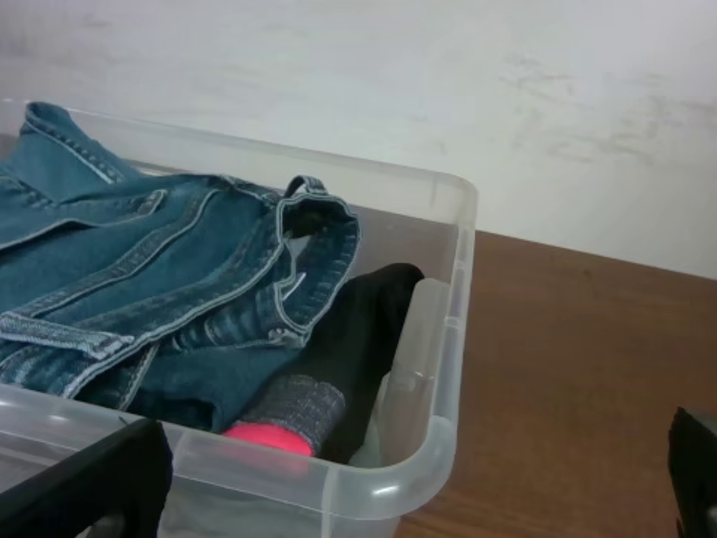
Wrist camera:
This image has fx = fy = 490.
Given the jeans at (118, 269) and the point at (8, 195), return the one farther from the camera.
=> The point at (8, 195).
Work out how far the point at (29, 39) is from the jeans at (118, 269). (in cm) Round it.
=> 59 cm.
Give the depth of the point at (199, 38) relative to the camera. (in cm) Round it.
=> 61 cm.
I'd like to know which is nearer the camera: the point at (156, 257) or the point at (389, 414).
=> The point at (389, 414).
